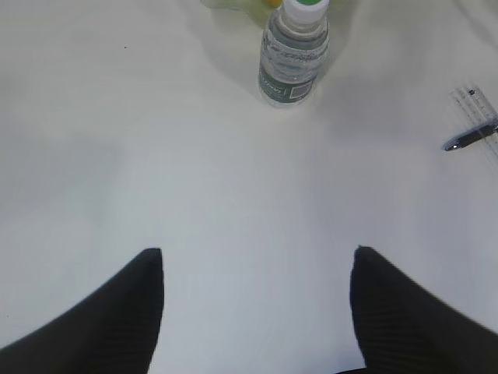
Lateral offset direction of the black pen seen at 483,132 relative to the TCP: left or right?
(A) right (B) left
(A)
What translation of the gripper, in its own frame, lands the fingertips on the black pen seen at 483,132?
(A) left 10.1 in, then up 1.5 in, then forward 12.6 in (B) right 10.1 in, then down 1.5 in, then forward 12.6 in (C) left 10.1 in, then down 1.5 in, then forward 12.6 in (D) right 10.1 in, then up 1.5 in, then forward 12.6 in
(B)
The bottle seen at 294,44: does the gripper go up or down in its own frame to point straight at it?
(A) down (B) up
(B)
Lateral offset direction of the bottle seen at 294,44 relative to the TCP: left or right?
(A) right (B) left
(A)
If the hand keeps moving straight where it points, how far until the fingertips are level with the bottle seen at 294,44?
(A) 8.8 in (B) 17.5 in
(A)
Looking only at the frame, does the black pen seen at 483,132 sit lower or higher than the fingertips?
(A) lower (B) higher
(B)
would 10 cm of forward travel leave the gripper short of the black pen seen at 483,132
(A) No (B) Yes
(B)
